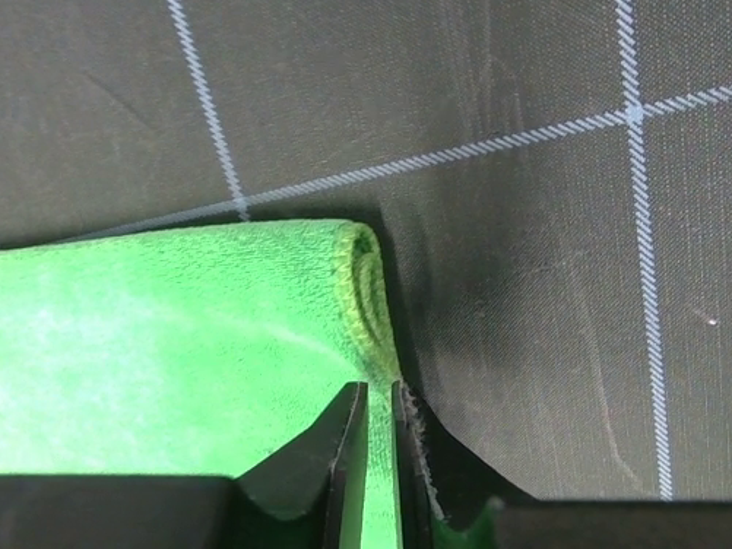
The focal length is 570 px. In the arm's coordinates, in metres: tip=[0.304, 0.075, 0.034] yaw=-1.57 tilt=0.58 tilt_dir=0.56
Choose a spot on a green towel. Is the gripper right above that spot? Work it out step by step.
Green towel: pixel (173, 351)
Spot straight below the gripper: (389, 381)
Gap right in the image ≈ -0.071 m
Gap up in the image ≈ -0.002 m
Image right, in the arm's axes = (cos(yaw), sin(yaw)) = (cos(-1.57), sin(-1.57)) = (0.001, -1.000)
Image up, in the arm's axes = (-sin(yaw), cos(yaw)) = (1.000, 0.001)
Move = gap right · image right + gap up · image up = -0.071 · (0.001, -1.000) + (-0.002) · (1.000, 0.001) = (-0.002, 0.071) m
New position = tip + move = (0.304, 0.075) + (-0.002, 0.071) = (0.302, 0.146) m
Distance to move = √((-0.002)² + 0.071²) = 0.071 m
Lined up (within 0.02 m)? 0.071 ≥ 0.02, so no
